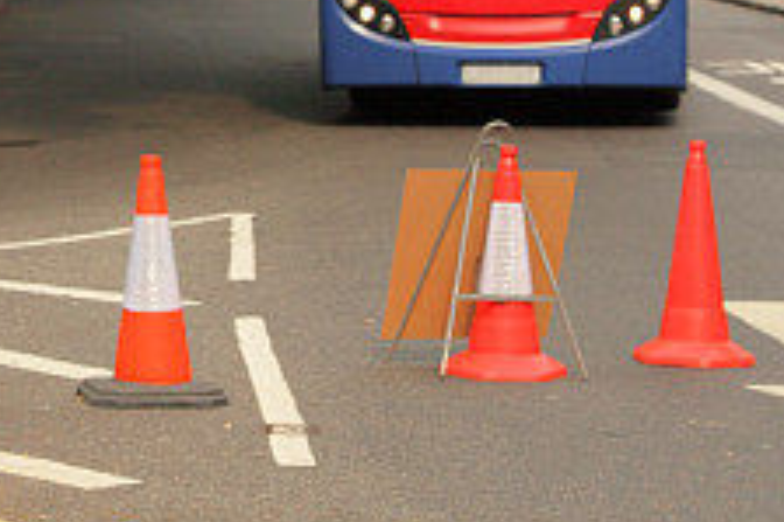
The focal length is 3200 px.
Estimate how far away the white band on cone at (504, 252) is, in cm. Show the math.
Edge pixels: (503, 201), (503, 303)
Actual span ≈ 36.2 cm
Span in the image = 303 - 201 = 102 px
Distance from the camera = focal length · actual span / span in the image = 3200 · 36.2 / 102 = 1135.7 cm
